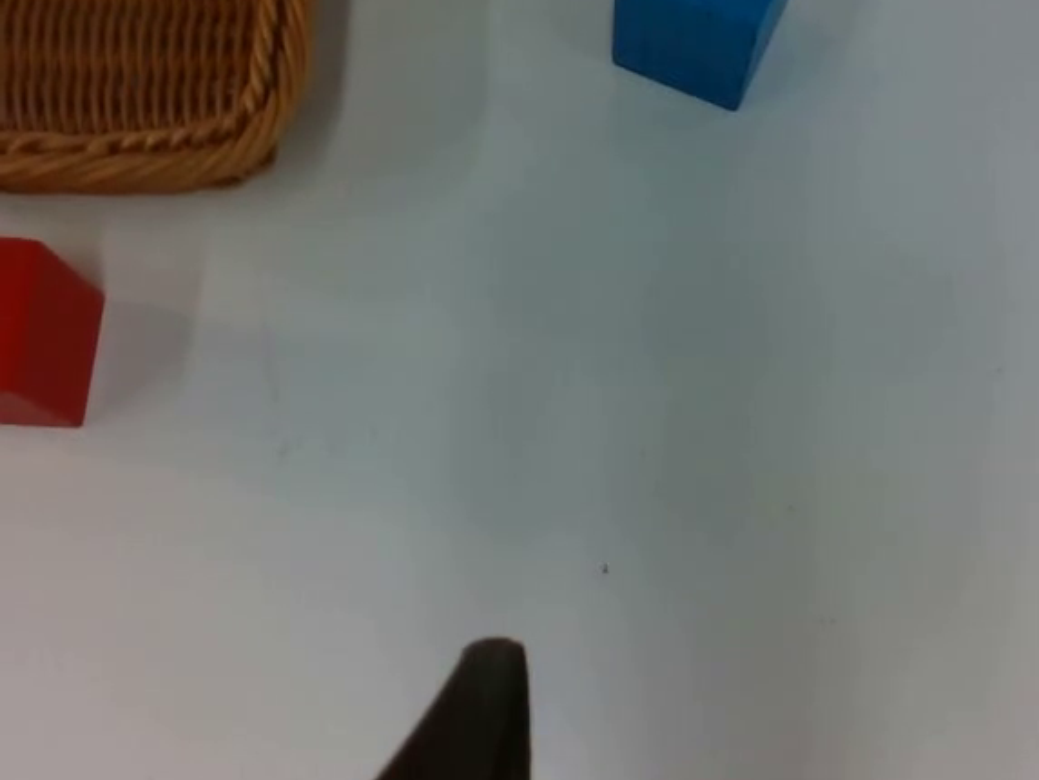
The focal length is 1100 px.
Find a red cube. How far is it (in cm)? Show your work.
Position in the image: (49, 309)
Opposite edges: (52, 254), (52, 425)
Size in pixels = 425 - 254 = 171 px
Physical size ≈ 5.4 cm
Depth = focal length · physical size / size in pixels = 1100 · 5.4 / 171 = 34.7 cm
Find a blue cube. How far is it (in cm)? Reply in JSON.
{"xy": [699, 13], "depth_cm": 35.6}
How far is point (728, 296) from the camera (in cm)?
38.1
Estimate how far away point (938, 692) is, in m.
0.346
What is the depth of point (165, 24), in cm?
39.5
